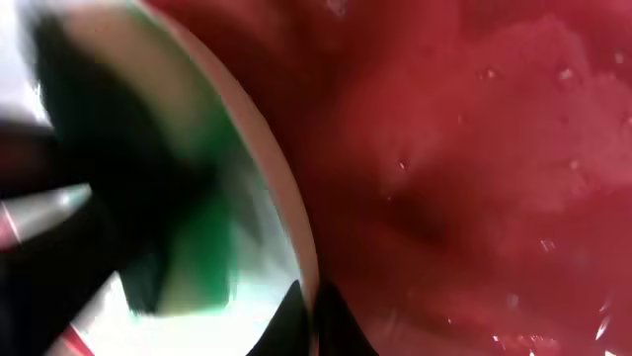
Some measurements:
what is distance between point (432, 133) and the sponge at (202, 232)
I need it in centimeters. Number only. 9
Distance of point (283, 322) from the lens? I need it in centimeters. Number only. 7
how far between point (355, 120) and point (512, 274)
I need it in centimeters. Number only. 5
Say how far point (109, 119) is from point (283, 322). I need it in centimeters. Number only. 11
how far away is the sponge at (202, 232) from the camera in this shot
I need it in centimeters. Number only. 12
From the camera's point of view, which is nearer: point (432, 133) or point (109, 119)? point (432, 133)
